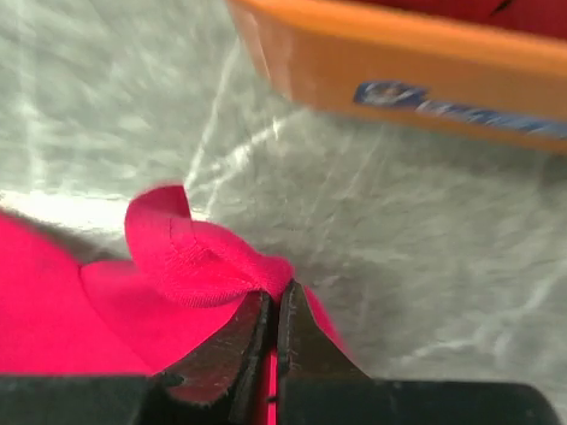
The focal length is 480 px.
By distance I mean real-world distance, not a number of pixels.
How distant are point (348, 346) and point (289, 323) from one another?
221 mm

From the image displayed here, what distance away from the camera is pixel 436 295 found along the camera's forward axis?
314 millimetres

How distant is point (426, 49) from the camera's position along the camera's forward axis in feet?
0.54

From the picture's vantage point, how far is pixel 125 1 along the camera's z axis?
34.3 centimetres

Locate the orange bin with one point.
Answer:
[442,63]

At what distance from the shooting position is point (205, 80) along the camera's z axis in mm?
335

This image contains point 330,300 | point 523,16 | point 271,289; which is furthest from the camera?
point 330,300

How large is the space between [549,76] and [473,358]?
8.15 inches

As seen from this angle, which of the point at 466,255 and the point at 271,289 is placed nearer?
the point at 271,289

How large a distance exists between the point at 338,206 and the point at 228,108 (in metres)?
0.10

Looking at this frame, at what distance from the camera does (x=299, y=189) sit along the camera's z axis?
32.4cm

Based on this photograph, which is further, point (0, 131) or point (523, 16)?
point (0, 131)

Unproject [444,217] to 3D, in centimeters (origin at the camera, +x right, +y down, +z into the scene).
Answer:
(11.0, 0.3, 31.9)

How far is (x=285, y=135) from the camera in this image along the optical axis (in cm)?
32.9

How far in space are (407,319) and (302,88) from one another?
16.5 centimetres

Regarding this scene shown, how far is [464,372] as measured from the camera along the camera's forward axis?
12.10 inches

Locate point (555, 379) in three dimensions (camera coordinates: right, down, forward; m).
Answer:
(0.182, 0.112, 0.305)

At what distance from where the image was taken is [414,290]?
1.031ft
